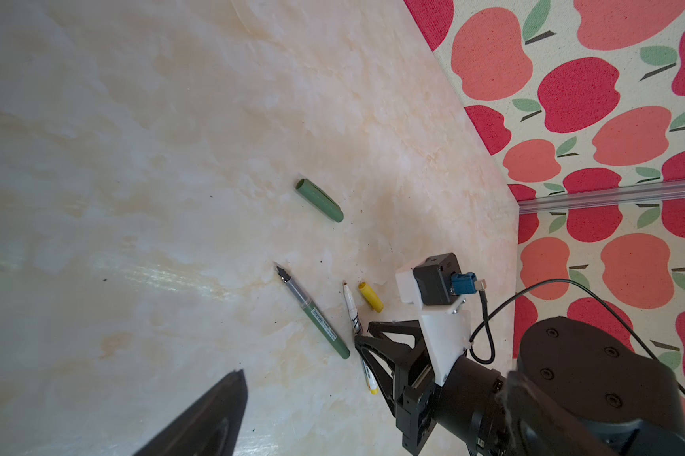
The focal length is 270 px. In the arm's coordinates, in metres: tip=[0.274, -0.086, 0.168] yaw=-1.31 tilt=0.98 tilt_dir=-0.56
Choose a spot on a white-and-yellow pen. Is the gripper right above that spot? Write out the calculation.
White-and-yellow pen: pixel (346, 290)
Spot straight below the gripper: (215, 325)
Offset right in the picture ~ 0.127 m
Offset up in the picture ~ 0.017 m
Picture right, in the arm's axes = (cos(yaw), sin(yaw)) = (cos(-1.31), sin(-1.31)) = (0.258, -0.966)
Picture up, in the arm's axes = (-sin(yaw), cos(yaw)) = (0.966, 0.258)
Move = offset right * picture right + offset up * picture up = 0.127 * (0.258, -0.966) + 0.017 * (0.966, 0.258) = (0.049, -0.118) m
New position = tip + move = (0.274, -0.086) + (0.049, -0.118) = (0.323, -0.204) m
Distance to move = sqrt(0.049**2 + (-0.118)**2) = 0.128 m
Lined up (within 0.02 m)? 0.128 >= 0.02, so no
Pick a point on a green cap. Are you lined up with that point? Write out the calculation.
Green cap: pixel (307, 188)
Spot straight below the gripper: (215, 325)
Offset right in the picture ~ 0.066 m
Offset up in the picture ~ 0.110 m
Picture right, in the arm's axes = (cos(yaw), sin(yaw)) = (cos(-1.31), sin(-1.31)) = (0.258, -0.966)
Picture up, in the arm's axes = (-sin(yaw), cos(yaw)) = (0.966, 0.258)
Move = offset right * picture right + offset up * picture up = 0.066 * (0.258, -0.966) + 0.110 * (0.966, 0.258) = (0.123, -0.035) m
New position = tip + move = (0.274, -0.086) + (0.123, -0.035) = (0.397, -0.121) m
Distance to move = sqrt(0.123**2 + (-0.035)**2) = 0.128 m
Lined up (within 0.02 m)? 0.128 >= 0.02, so no
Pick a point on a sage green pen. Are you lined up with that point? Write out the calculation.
Sage green pen: pixel (309, 308)
Spot straight below the gripper: (215, 325)
Offset right in the picture ~ 0.075 m
Offset up in the picture ~ 0.004 m
Picture right, in the arm's axes = (cos(yaw), sin(yaw)) = (cos(-1.31), sin(-1.31)) = (0.258, -0.966)
Picture up, in the arm's axes = (-sin(yaw), cos(yaw)) = (0.966, 0.258)
Move = offset right * picture right + offset up * picture up = 0.075 * (0.258, -0.966) + 0.004 * (0.966, 0.258) = (0.023, -0.071) m
New position = tip + move = (0.274, -0.086) + (0.023, -0.071) = (0.297, -0.157) m
Distance to move = sqrt(0.023**2 + (-0.071)**2) = 0.075 m
Lined up (within 0.02 m)? 0.075 >= 0.02, so no
